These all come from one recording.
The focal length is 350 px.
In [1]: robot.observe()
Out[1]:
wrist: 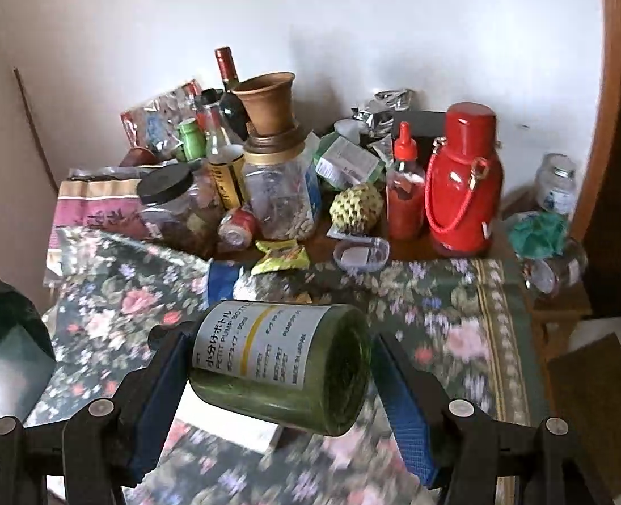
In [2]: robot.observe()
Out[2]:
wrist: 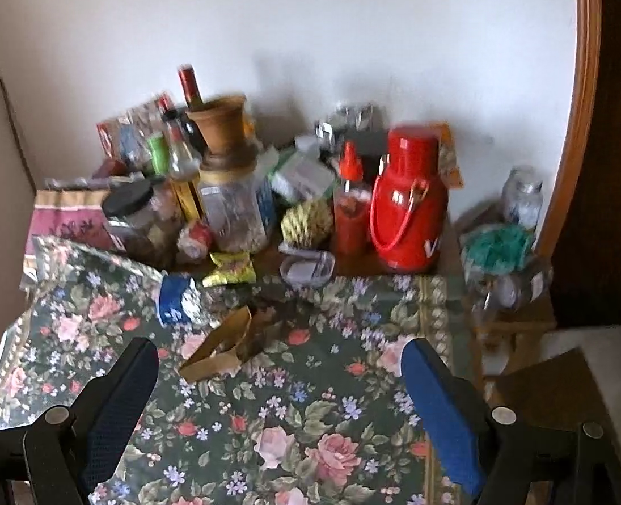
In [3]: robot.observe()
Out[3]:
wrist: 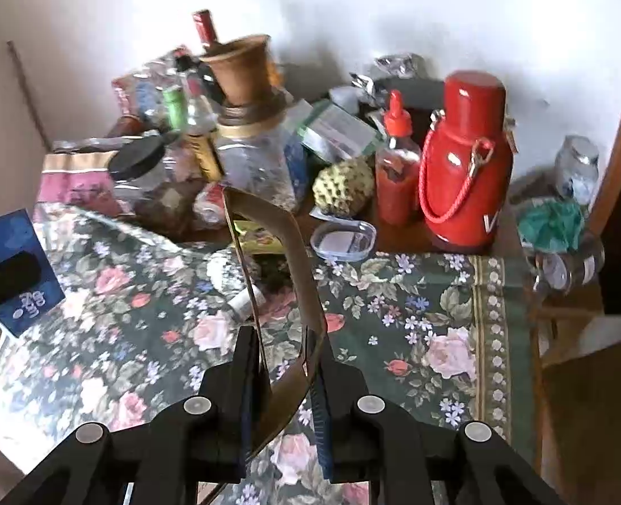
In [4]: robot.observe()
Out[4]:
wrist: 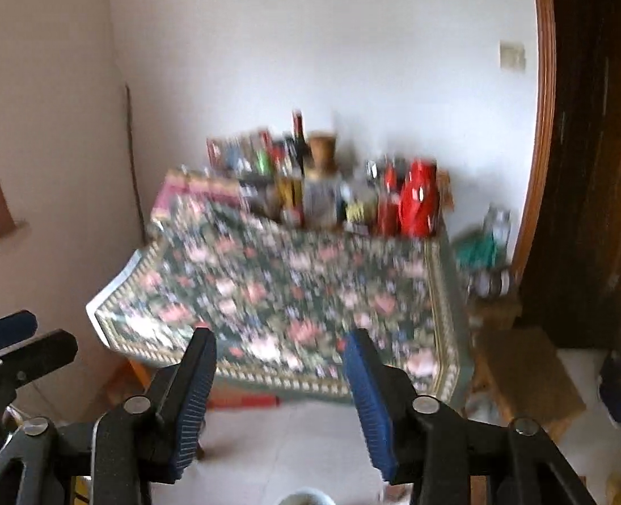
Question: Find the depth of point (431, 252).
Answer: 31.8 inches.

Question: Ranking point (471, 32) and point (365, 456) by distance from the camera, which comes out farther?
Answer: Point (365, 456).

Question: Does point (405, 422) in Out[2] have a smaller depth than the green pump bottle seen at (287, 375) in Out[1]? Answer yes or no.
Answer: No.

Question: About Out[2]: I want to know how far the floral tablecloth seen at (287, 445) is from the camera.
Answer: 13.0 inches.

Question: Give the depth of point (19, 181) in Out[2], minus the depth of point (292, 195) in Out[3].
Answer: 13.2 inches.

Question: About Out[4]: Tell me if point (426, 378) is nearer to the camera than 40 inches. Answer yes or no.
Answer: Yes.

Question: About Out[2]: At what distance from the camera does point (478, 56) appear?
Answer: 22.5 inches.

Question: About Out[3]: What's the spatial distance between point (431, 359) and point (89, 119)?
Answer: 39.1 inches.

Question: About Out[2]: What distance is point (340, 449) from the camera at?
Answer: 12.6 inches.

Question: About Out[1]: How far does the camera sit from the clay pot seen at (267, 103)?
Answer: 16.6 inches.

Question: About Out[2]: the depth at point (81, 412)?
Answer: 2.6 inches.

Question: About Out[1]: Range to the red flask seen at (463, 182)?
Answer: 15.3 inches.

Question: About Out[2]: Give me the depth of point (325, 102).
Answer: 27.3 inches.

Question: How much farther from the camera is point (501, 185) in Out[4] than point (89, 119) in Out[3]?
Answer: 11.4 inches.

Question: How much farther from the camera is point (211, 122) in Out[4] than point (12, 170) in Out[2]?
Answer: 15.8 inches.

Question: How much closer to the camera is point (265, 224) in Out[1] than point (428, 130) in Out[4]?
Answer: 20.0 inches.

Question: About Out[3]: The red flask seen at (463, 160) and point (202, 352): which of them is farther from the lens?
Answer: Point (202, 352).

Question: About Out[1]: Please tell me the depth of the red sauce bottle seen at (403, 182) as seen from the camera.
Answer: 18.3 inches.

